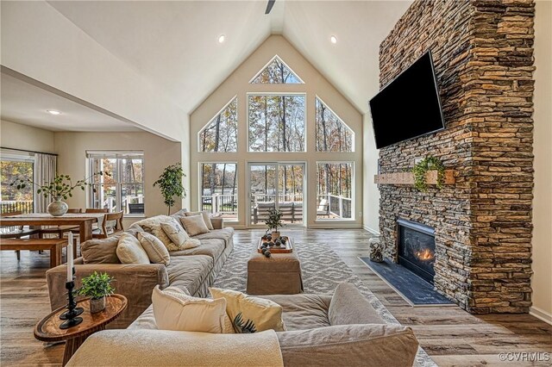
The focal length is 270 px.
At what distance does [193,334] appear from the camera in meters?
1.12

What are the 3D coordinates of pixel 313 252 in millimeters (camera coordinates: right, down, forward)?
(719, 1331, 5109)

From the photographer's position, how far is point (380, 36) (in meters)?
4.88

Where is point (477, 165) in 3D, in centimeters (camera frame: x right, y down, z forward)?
(216, -19, 286)

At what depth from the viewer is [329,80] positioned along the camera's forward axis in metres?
7.51

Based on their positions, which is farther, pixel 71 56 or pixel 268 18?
pixel 268 18

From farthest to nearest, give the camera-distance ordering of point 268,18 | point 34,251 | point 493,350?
point 268,18 → point 34,251 → point 493,350

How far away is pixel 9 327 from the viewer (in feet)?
8.50

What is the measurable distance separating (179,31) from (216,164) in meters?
4.05

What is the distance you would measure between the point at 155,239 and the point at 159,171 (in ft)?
14.9

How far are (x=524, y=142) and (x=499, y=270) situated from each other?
4.57 ft

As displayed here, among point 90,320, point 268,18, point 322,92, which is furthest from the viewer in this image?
point 322,92

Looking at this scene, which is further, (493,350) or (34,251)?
(34,251)

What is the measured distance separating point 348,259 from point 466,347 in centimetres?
246

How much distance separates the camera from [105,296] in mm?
1859

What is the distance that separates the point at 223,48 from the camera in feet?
18.4

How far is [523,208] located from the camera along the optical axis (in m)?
2.85

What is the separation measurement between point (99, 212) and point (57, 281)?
3.46m

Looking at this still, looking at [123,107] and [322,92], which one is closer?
[123,107]

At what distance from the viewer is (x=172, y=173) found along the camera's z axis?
6586 mm

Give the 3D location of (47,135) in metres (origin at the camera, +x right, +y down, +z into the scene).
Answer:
(-5.89, -1.24, 6.88)

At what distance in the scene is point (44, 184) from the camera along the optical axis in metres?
6.67

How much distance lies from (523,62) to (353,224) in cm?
547
